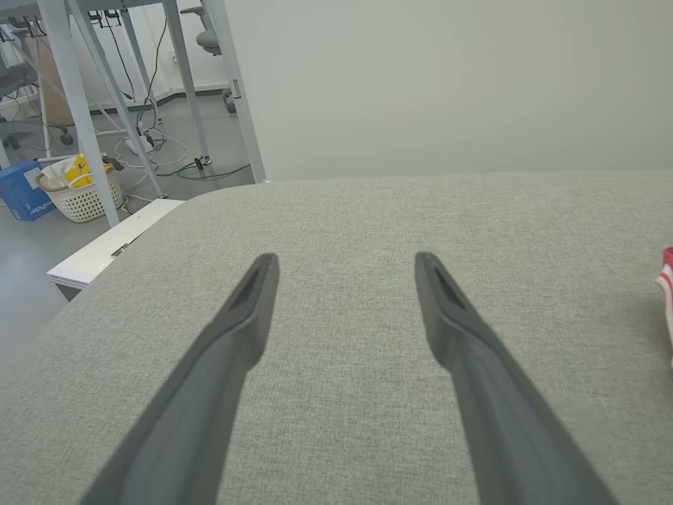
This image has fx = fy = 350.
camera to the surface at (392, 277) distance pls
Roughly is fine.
278 mm
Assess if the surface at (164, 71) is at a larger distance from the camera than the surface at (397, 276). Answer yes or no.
yes
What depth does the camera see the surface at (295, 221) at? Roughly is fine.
372 mm
